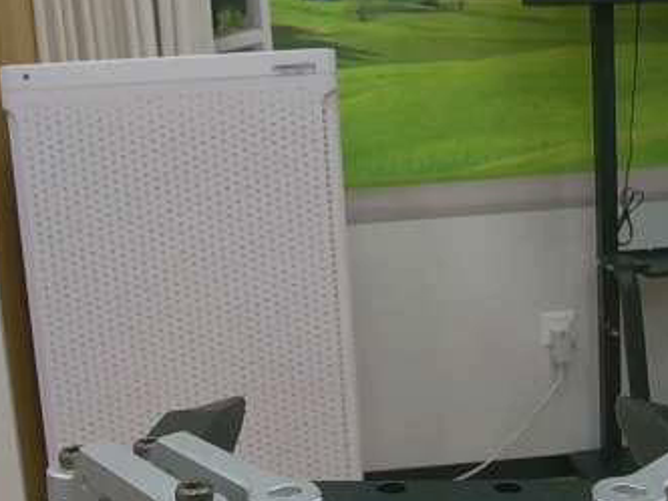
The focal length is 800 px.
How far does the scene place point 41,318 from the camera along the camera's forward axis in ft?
4.577

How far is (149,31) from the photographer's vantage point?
167.9cm

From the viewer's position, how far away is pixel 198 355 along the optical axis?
1411mm

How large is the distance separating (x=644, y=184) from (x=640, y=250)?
166 mm

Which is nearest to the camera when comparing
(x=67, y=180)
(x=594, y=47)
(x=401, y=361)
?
(x=67, y=180)

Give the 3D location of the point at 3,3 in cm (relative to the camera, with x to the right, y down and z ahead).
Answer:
(-62.5, -47.0, 152.6)

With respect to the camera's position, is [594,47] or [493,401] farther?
[493,401]

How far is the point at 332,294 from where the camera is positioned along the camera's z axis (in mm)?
1396

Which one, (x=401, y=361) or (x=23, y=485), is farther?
(x=401, y=361)

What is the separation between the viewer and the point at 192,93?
134.0 cm

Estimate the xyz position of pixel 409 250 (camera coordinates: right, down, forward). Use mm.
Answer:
(186, -1, 1920)

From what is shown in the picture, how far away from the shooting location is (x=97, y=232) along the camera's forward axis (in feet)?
4.507

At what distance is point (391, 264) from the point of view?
6.317 feet

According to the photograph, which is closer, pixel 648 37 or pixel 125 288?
pixel 125 288

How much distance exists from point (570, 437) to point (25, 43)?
5.133ft

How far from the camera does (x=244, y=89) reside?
134.1 centimetres

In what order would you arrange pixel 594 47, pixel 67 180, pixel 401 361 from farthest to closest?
pixel 401 361 → pixel 594 47 → pixel 67 180

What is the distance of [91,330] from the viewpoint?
55.24 inches

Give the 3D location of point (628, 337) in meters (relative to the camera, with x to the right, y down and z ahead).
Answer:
(0.638, 0.187, 1.672)

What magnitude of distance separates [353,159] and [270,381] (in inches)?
24.74

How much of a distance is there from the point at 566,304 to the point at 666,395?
365 millimetres

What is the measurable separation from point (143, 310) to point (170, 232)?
0.477 ft

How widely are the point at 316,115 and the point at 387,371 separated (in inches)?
32.79
